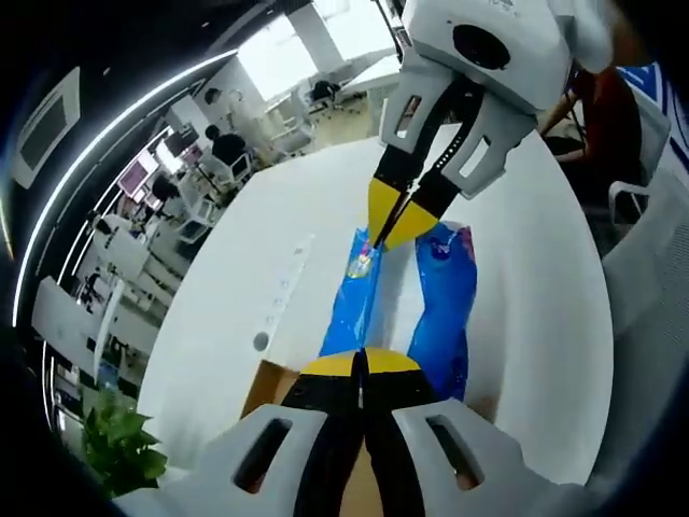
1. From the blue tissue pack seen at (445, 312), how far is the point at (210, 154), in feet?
About 10.1 ft
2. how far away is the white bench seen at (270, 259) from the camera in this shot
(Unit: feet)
About 1.7 ft
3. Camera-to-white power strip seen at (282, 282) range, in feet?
About 1.5 ft
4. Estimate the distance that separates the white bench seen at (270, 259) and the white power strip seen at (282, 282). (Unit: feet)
About 0.3 ft
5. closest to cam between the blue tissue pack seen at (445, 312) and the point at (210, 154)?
The blue tissue pack seen at (445, 312)
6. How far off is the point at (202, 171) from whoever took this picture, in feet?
About 9.5 ft
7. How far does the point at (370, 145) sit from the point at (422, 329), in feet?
About 2.2 ft
